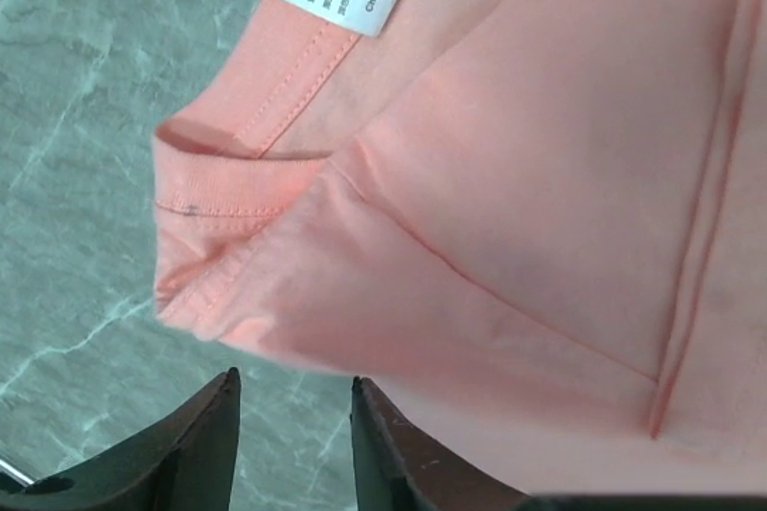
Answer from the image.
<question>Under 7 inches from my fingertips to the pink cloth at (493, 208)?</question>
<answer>yes</answer>
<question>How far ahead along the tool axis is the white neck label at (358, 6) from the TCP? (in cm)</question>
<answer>7.5 centimeters</answer>
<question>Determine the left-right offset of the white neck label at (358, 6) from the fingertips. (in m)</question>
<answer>0.016 meters to the right</answer>
